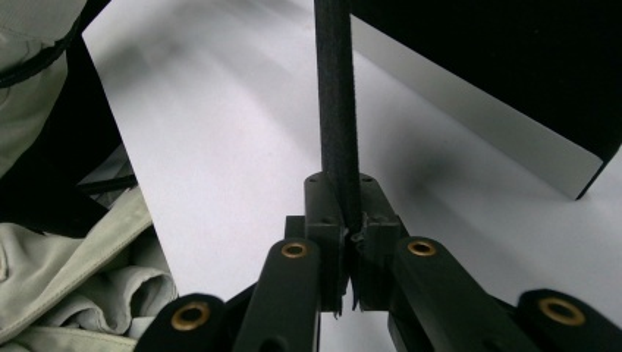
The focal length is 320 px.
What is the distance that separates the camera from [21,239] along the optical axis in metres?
0.276

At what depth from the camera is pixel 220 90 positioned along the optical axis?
23.7 centimetres

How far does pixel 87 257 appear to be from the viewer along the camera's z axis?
22.7 centimetres

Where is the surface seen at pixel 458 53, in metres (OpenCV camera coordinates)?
(0.074, -0.061, 0.159)

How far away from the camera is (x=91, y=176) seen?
1.350 metres

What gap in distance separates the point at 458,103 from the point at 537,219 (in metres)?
0.062

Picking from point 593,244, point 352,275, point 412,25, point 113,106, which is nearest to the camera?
point 352,275

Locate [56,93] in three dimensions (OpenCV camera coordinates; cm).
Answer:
(-27.2, -8.8, 33.9)

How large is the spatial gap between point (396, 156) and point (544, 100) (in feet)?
0.209

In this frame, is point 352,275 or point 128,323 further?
point 128,323

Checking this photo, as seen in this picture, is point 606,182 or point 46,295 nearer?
point 606,182

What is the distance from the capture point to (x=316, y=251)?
0.070 metres

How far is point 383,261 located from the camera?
0.076 metres

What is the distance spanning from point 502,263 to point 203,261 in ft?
0.475

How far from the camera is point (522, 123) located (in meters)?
0.133

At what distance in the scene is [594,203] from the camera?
0.366 feet

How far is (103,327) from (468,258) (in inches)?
8.89
